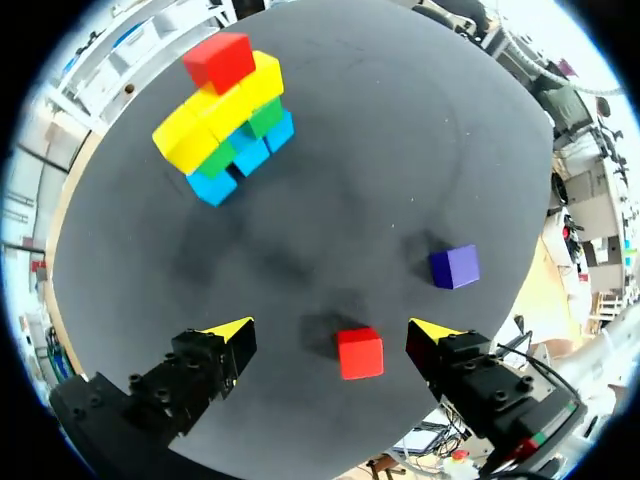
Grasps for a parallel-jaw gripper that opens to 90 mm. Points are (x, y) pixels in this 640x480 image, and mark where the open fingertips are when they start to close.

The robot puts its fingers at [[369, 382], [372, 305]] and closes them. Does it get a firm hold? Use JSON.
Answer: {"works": true}

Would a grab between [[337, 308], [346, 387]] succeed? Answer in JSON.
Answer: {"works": true}

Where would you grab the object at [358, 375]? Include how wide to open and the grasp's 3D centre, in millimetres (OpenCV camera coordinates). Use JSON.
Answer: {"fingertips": [[323, 352], [388, 344]], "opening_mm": 53, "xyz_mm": [21, 83, 152]}

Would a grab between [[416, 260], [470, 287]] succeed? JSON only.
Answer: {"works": true}

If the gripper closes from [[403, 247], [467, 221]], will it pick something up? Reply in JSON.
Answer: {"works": false, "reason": "slips"}

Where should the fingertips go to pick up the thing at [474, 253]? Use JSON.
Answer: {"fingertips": [[441, 232], [448, 302]]}

